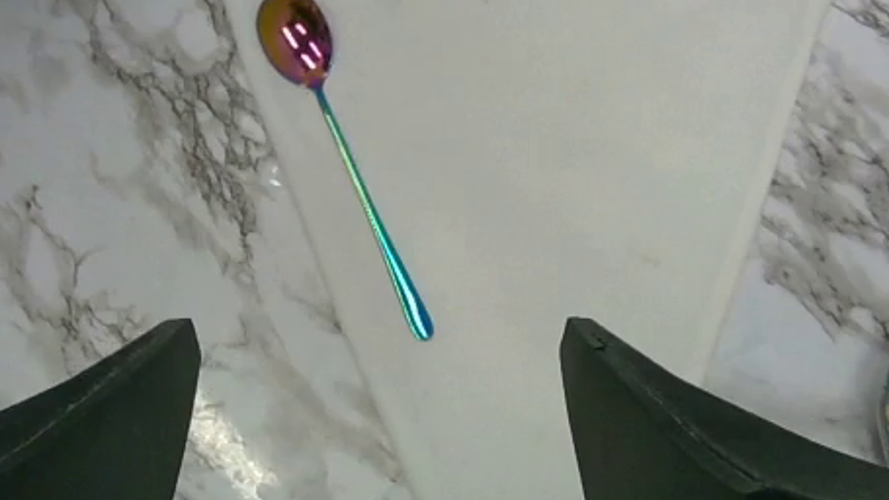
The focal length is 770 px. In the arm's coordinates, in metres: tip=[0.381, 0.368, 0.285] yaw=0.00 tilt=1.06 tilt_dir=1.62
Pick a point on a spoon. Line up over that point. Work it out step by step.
Spoon: at (292, 26)
Going straight down, the gripper lands at: (442, 367)
Gap right in the image ≈ -0.079 m
Gap up in the image ≈ 0.185 m
Image right, in the arm's axes = (cos(yaw), sin(yaw)) = (cos(0.00), sin(0.00)) = (1.000, 0.000)
Image up, in the arm's axes = (-sin(yaw), cos(yaw)) = (0.000, 1.000)
Move = gap right * image right + gap up * image up = -0.079 * (1.000, 0.000) + 0.185 * (0.000, 1.000) = (-0.079, 0.185) m
New position = tip + move = (0.381, 0.368) + (-0.079, 0.185) = (0.302, 0.553) m
Length of the move = sqrt((-0.079)^2 + 0.185^2) = 0.201 m
Lined up to begin with (within 0.02 m)? 0.201 >= 0.02, so no
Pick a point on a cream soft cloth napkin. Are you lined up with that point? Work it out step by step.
Cream soft cloth napkin: at (573, 41)
Going straight down, the gripper lands at: (442, 367)
Gap right in the image ≈ 0.076 m
Gap up in the image ≈ 0.178 m
Image right, in the arm's axes = (cos(yaw), sin(yaw)) = (cos(0.00), sin(0.00)) = (1.000, 0.000)
Image up, in the arm's axes = (-sin(yaw), cos(yaw)) = (0.000, 1.000)
Move = gap right * image right + gap up * image up = 0.076 * (1.000, 0.000) + 0.178 * (0.000, 1.000) = (0.076, 0.178) m
New position = tip + move = (0.381, 0.368) + (0.076, 0.178) = (0.457, 0.546) m
Length of the move = sqrt(0.076^2 + 0.178^2) = 0.194 m
Lined up (within 0.02 m)? 0.194 >= 0.02, so no
